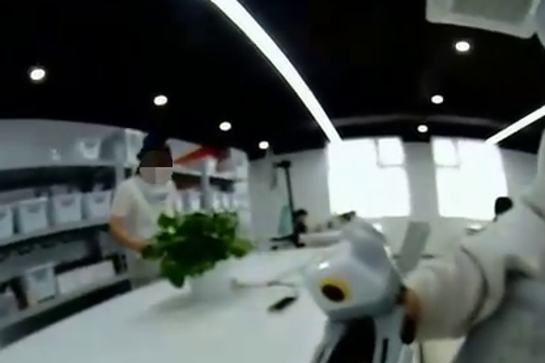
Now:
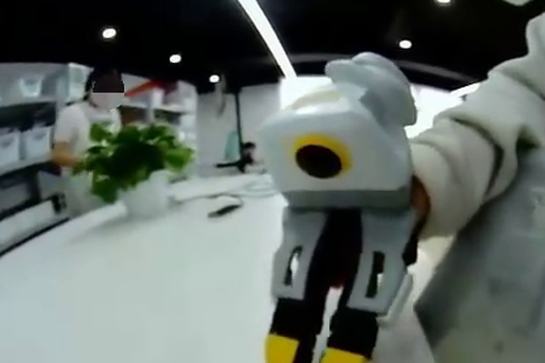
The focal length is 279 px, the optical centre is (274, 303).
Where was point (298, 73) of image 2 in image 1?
[343, 137]
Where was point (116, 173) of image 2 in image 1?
[183, 259]
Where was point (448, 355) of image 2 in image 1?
out of view
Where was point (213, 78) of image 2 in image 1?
[263, 145]
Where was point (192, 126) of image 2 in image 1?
[245, 193]
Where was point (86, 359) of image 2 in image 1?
out of view
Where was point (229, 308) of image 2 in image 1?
out of view
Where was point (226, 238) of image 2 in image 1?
[285, 336]
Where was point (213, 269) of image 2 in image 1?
out of view
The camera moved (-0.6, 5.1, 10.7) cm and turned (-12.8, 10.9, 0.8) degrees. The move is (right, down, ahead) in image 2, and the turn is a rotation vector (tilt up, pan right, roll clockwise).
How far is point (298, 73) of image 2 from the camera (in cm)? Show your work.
Same point in image 1: (343, 137)
Lens distortion: too large to triangulate
Depth by eye ≈ 384.9 cm
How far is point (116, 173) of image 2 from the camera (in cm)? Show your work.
Same point in image 1: (183, 259)
Lens distortion: too large to triangulate
Depth by eye ≈ 60.0 cm
